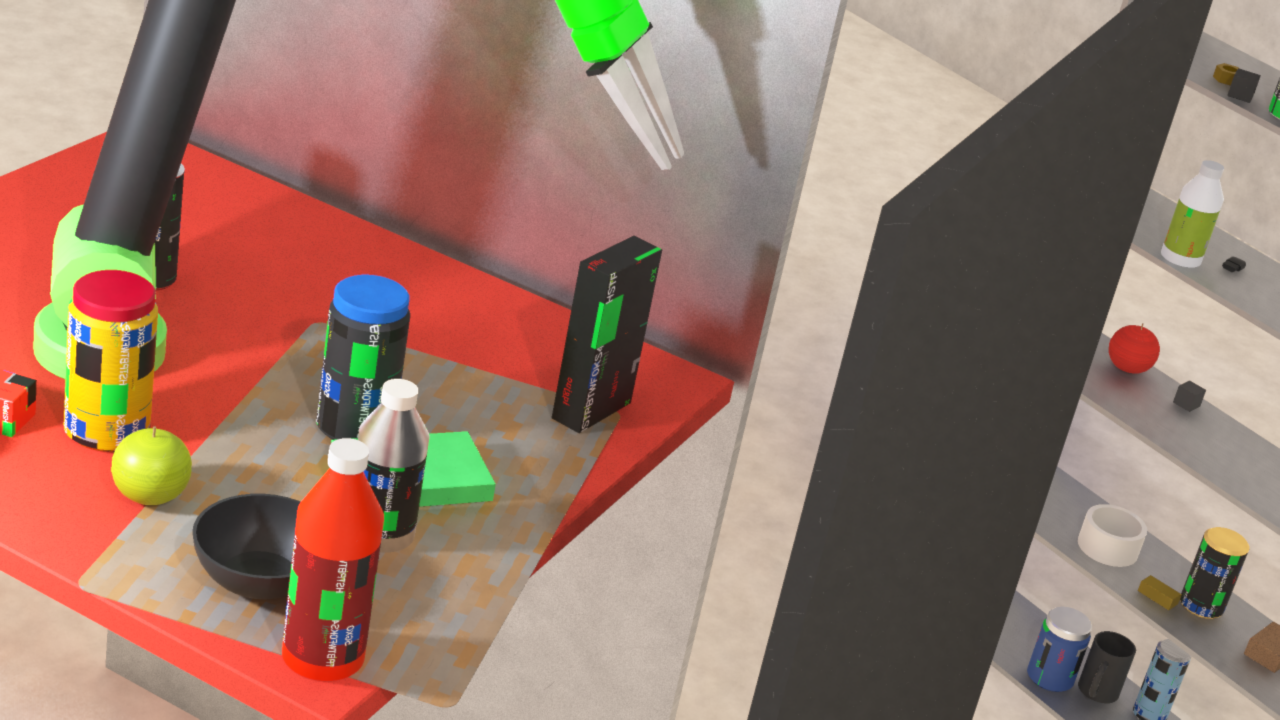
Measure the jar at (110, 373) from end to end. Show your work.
Actual size ≈ 16.3 cm
Endpoints: (107, 451), (114, 270)
Size in the image = √((114 - 107)² + (451 - 270)²) = 181 px
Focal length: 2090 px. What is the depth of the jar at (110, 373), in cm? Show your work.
Distance from the camera = focal length × actual size / size in the image = 2090 × 16.3 / 181 = 188.2 cm
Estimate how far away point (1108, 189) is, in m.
1.72
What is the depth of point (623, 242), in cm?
201.6
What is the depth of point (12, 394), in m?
1.86
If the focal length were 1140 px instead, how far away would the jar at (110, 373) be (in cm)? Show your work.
Distance from the camera = focal length × actual size / size in the image = 1140 × 16.3 / 181 = 102.7 cm
